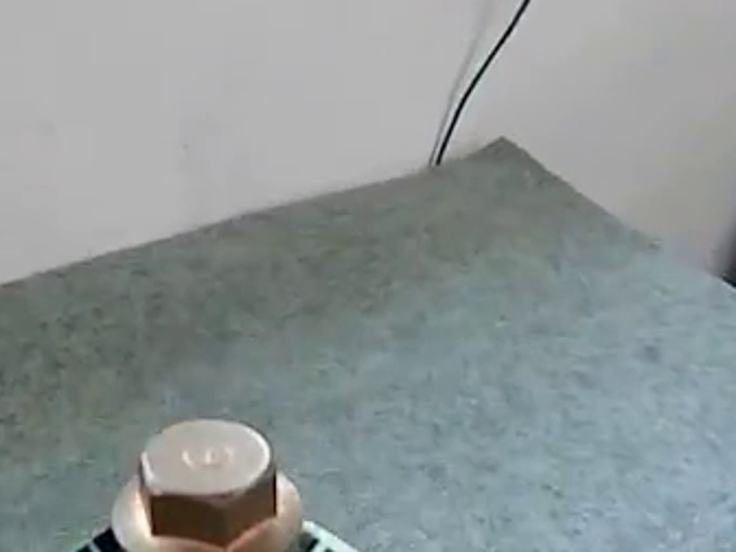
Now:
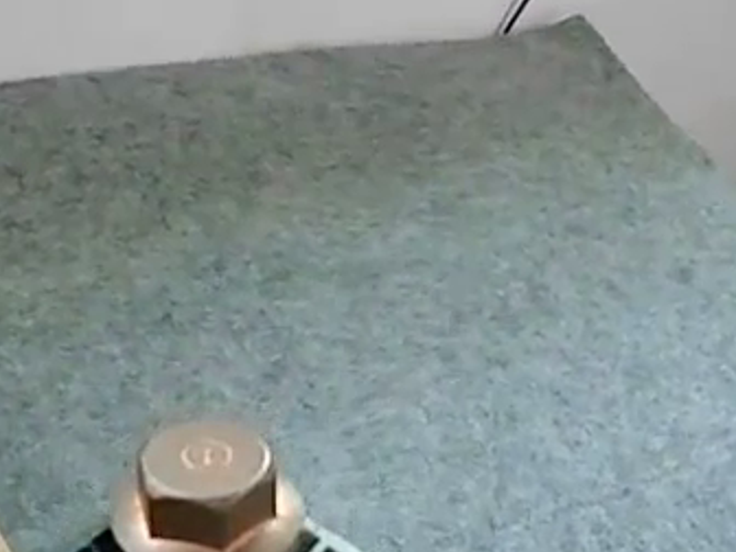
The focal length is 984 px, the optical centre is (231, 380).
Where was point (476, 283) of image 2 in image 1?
[450, 397]
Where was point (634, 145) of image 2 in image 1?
[577, 243]
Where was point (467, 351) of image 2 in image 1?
[453, 463]
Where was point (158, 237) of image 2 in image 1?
[137, 409]
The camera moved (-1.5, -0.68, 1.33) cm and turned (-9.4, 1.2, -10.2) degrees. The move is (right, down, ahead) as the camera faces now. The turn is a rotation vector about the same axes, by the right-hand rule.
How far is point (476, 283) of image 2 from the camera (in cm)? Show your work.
Match in image 1: (450, 397)
Lens distortion: small
With the camera's turn undone = (450, 397) rotated by (9.4, -1.2, 10.2) degrees = (438, 273)
Shift in x = 438 − 476 = -38 px
Pixels from centre = 438 − 231 = 207 px
Depth = (focal length × move right − pixels from centre × move ahead) / shift = (984 × (-1.5) − 207 × 1.33) / (-38) = (-1476 − 275.31) / (-38) = -1751.31 / (-38) = 46.1 cm
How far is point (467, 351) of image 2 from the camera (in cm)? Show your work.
Match in image 1: (453, 463)
Lens distortion: small
With the camera's turn undone = (453, 463) rotated by (9.4, -1.2, 10.2) degrees = (427, 338)
Shift in x = 427 − 467 = -40 px
Pixels from centre = 427 − 231 = 196 px
Depth = (focal length × move right − pixels from centre × move ahead) / shift = (984 × (-1.5) − 196 × 1.33) / (-40) = (-1476 − 260.68) / (-40) = -1736.68 / (-40) = 43.4 cm
